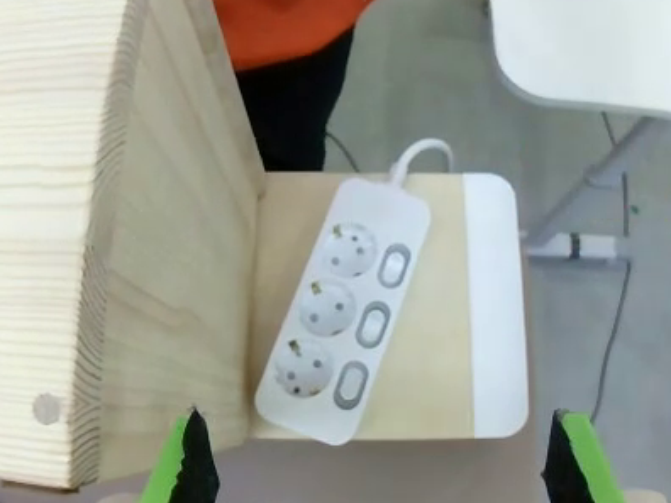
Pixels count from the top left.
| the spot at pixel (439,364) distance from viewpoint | 16.7 in |
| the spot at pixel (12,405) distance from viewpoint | 5.5 in |
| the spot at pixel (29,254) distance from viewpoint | 5.8 in |
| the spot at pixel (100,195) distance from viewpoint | 6.2 in |
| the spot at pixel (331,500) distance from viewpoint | 17.6 in |
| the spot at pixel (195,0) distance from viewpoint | 9.3 in |
